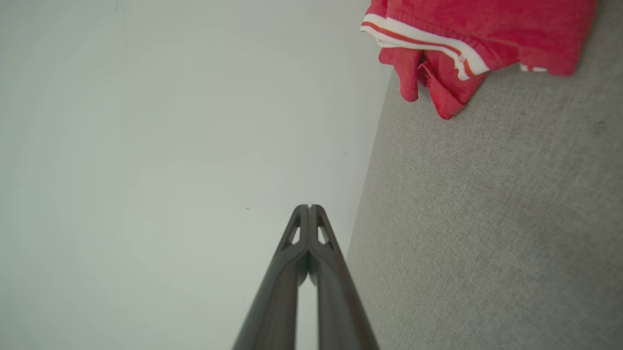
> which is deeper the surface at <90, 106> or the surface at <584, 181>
Comparing the surface at <584, 181> and the surface at <90, 106>, the more distant object is the surface at <90, 106>.
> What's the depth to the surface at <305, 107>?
The photo places the surface at <305, 107> at a depth of 50.8 cm.
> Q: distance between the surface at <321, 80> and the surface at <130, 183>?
The distance separating the surface at <321, 80> and the surface at <130, 183> is roughly 45.6 cm.
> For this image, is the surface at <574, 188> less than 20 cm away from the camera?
Yep.
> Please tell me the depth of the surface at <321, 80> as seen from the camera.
Relative to the camera, the surface at <321, 80> sits at a depth of 49.4 cm.
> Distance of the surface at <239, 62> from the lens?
Looking through the camera, the surface at <239, 62> is about 46.6 cm away.
